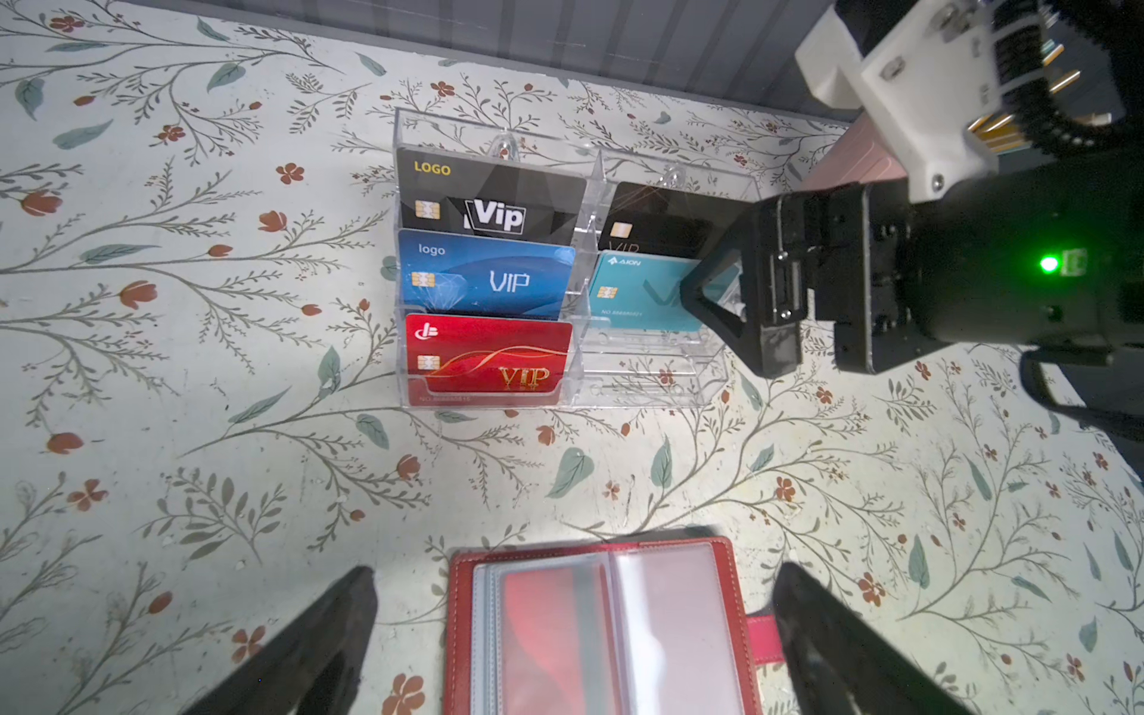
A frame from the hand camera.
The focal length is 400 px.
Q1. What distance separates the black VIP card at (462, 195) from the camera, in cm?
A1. 19.3 centimeters

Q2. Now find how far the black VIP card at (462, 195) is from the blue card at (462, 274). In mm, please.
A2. 36 millimeters

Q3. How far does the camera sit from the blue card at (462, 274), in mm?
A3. 206 millimeters

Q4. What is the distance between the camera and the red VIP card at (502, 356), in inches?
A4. 8.6 inches

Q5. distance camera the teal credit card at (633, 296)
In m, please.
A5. 0.237 meters

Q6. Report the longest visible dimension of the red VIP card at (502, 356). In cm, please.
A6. 8.5 centimeters

